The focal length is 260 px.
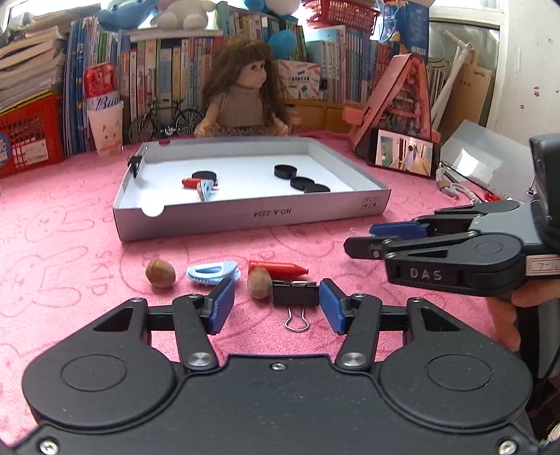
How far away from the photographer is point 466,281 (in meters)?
0.112

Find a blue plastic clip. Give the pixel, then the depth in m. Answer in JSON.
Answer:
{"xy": [214, 272], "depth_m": 0.184}

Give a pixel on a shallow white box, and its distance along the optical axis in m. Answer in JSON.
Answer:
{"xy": [252, 214], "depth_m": 0.245}

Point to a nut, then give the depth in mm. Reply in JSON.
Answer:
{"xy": [160, 274], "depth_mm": 170}

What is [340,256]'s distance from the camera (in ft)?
0.772

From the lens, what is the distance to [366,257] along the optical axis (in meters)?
0.208

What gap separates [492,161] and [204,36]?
780mm

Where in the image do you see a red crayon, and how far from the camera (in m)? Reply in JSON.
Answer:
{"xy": [277, 268], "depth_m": 0.195}

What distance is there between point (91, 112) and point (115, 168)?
0.133 metres

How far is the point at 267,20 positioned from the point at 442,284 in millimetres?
677

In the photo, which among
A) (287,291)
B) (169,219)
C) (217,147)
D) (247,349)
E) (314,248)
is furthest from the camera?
(217,147)

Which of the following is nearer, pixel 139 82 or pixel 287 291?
pixel 287 291

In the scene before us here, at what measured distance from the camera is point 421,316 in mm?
79

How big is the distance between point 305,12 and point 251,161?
576mm

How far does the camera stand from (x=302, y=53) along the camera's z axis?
0.593m

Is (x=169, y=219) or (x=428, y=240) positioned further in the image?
(x=169, y=219)

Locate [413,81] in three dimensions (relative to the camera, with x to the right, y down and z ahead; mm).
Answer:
(277, -287, 430)

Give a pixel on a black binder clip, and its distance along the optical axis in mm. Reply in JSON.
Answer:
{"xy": [296, 294], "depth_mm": 174}

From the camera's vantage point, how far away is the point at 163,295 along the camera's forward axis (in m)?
0.171

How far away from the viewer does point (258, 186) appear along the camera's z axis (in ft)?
1.124

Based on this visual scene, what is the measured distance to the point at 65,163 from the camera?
0.383 metres

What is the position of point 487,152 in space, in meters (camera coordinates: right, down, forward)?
(0.578, -0.190, 0.533)
